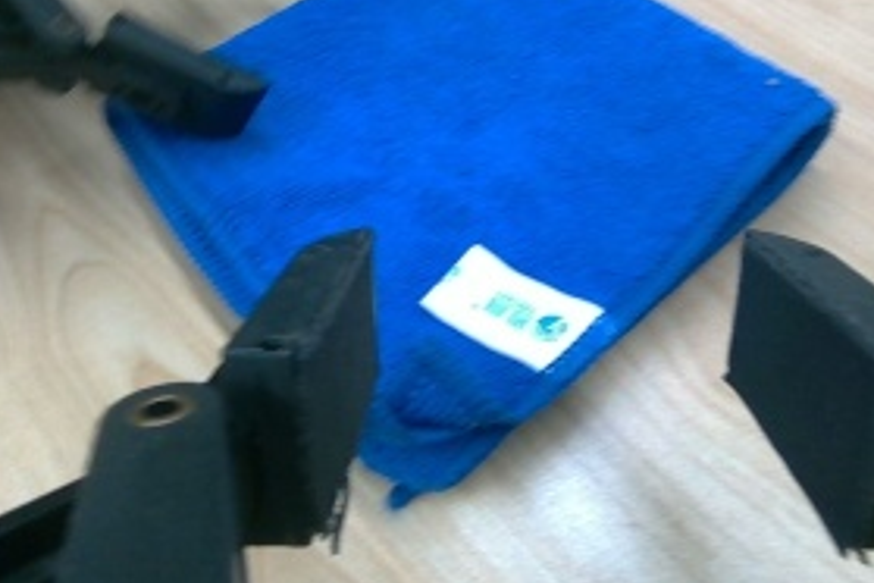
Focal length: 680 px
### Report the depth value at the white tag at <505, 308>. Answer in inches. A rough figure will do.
6 in

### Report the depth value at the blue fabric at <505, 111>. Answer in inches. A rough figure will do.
7 in

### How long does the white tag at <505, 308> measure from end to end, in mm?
33 mm

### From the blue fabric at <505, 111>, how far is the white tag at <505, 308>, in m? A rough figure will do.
0.06 m

